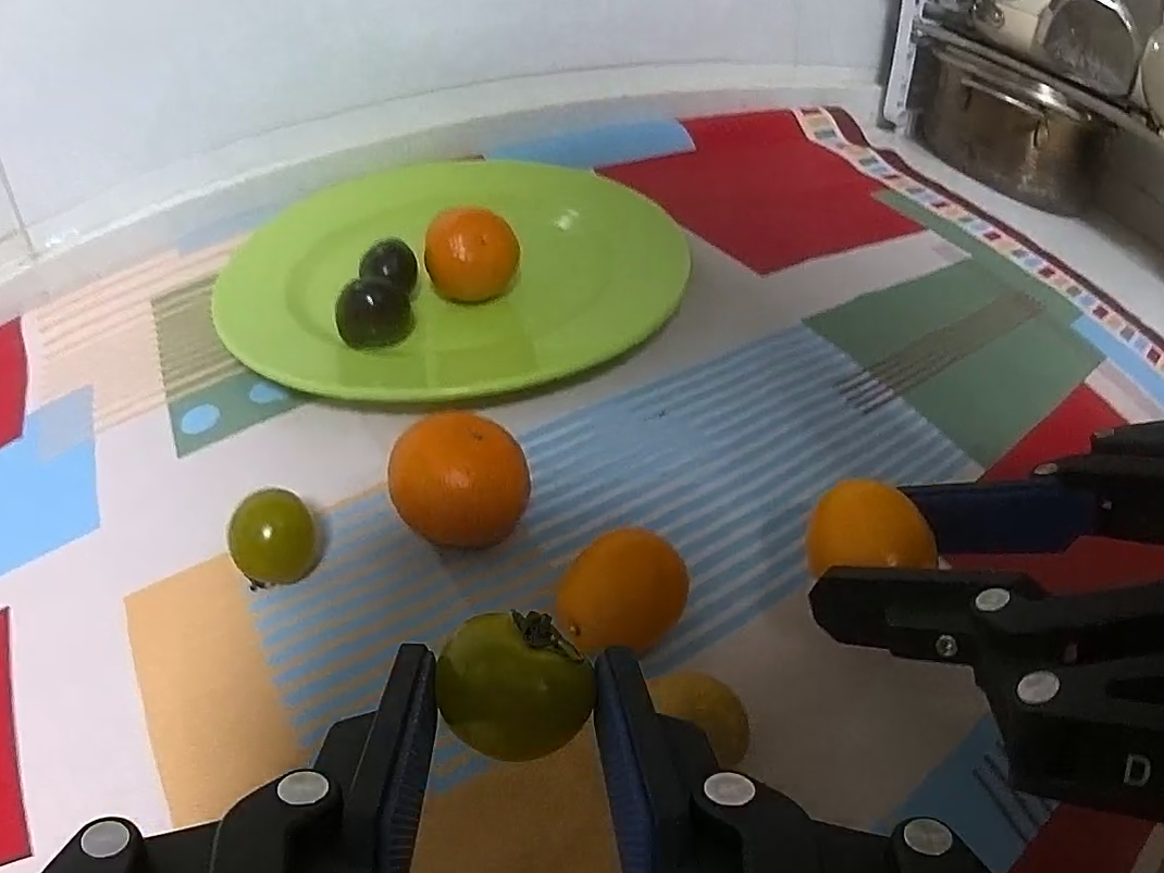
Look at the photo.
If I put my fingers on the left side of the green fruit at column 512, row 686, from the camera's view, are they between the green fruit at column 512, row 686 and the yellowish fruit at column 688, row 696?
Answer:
no
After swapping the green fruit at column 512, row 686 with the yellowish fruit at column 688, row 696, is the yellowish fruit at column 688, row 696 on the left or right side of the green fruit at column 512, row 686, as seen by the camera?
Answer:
left
